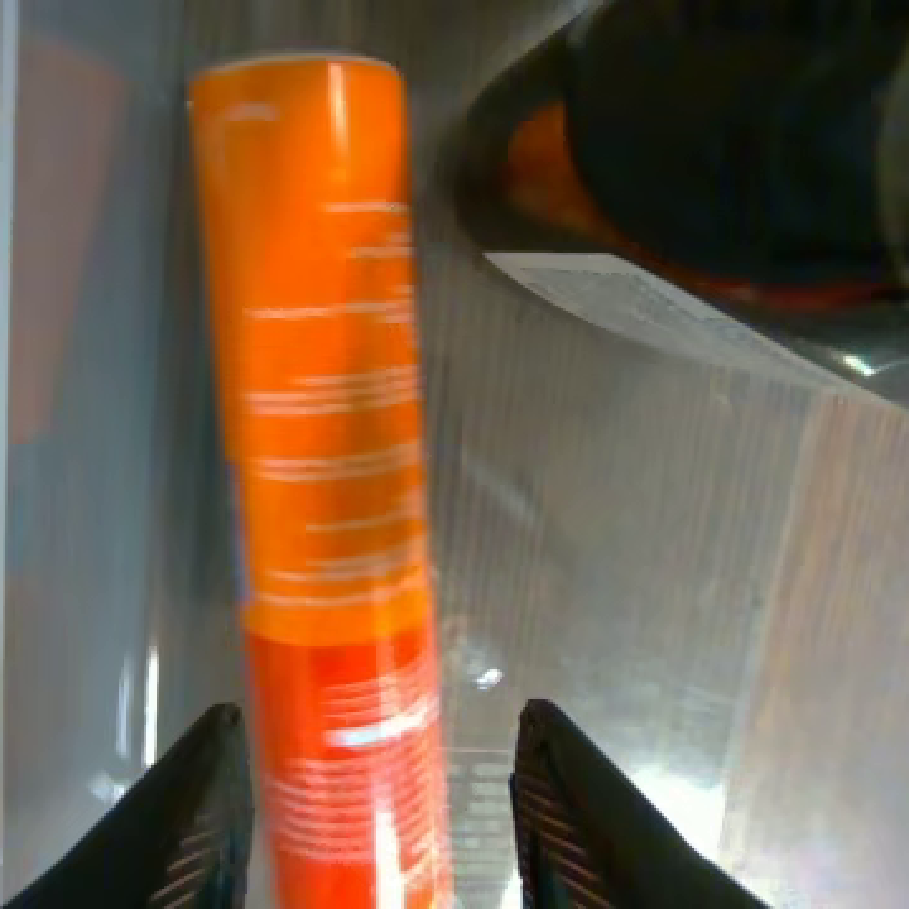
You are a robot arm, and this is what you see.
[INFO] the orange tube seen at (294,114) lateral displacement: 0.4 inches to the left
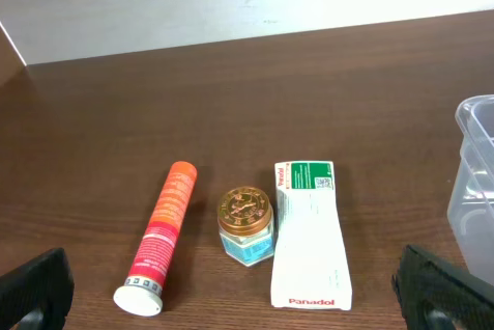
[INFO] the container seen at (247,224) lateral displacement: 0.3 inches to the right
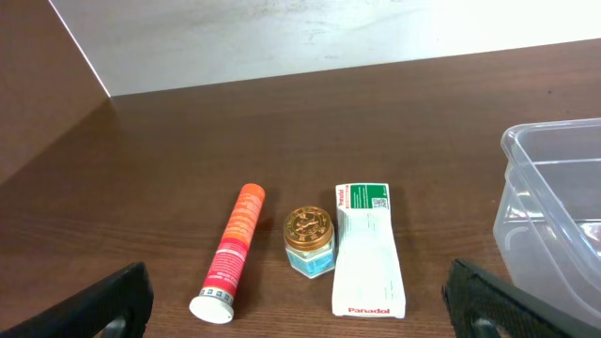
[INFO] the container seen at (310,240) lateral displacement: 0.3 inches to the right
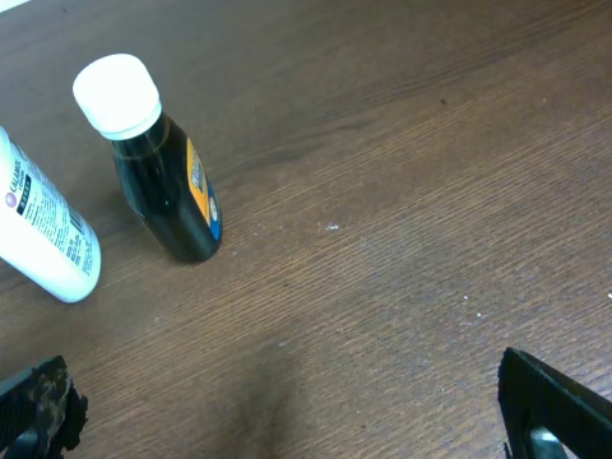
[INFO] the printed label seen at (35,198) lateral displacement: 4.3 inches to the left
